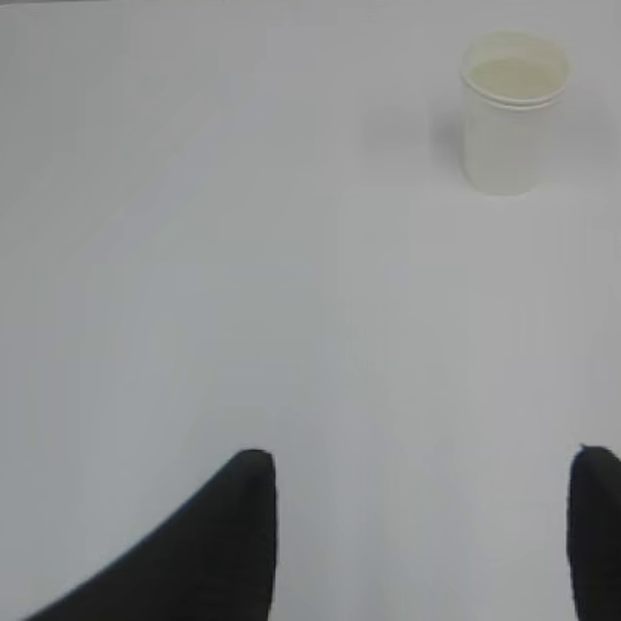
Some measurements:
For the cup, the width is 5.2 cm.
The actual length of the cup is close to 10.3 cm.
